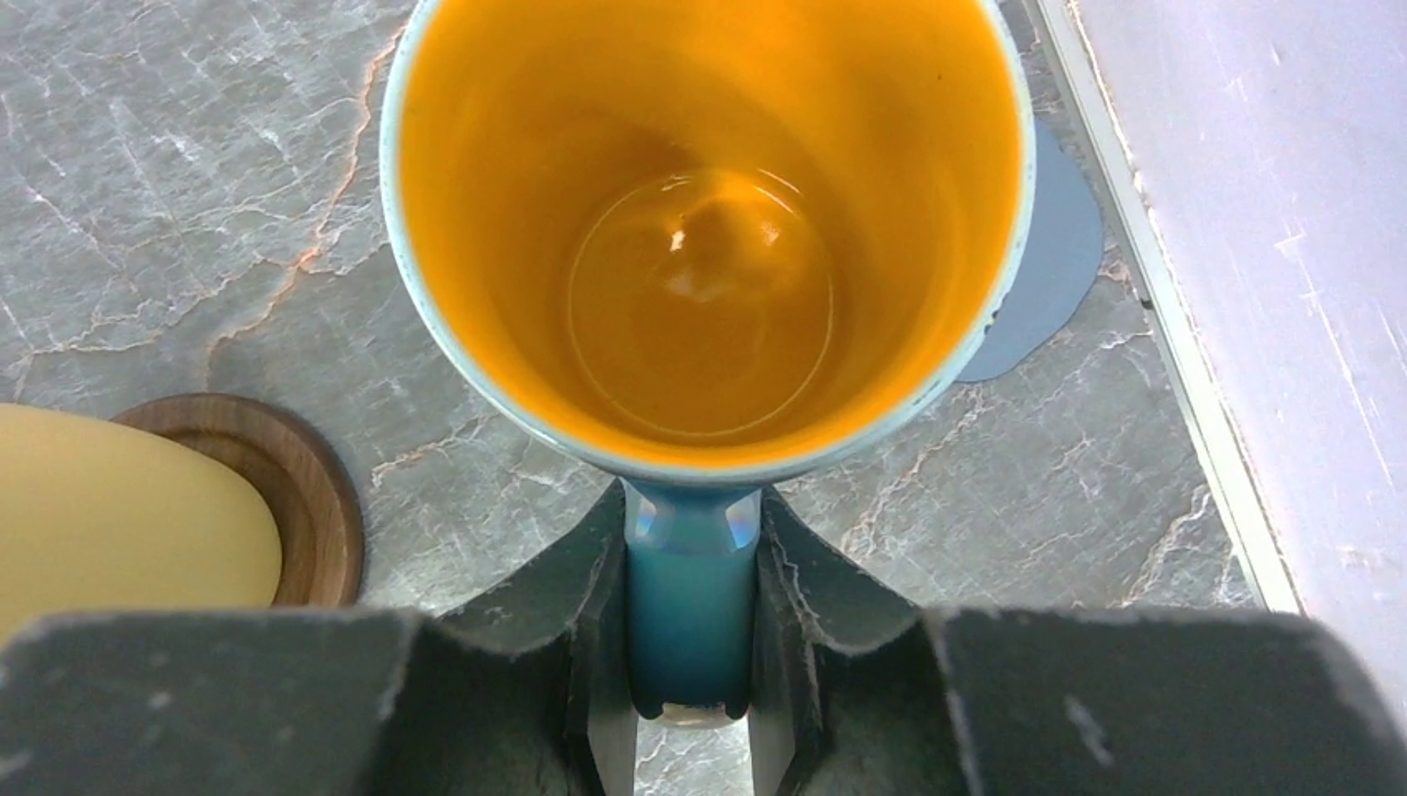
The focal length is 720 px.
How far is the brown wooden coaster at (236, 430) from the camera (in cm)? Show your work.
Real span ≈ 7.2 cm
Edge pixels: (188, 395), (358, 590)
Span in the image = sqrt((358 - 188)^2 + (590 - 395)^2) = 259 px
Depth = focal length * real span / span in the image = 720 * 7.2 / 259 = 20.0 cm
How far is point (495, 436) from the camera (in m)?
0.205
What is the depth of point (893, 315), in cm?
11.6
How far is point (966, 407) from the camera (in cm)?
20.8
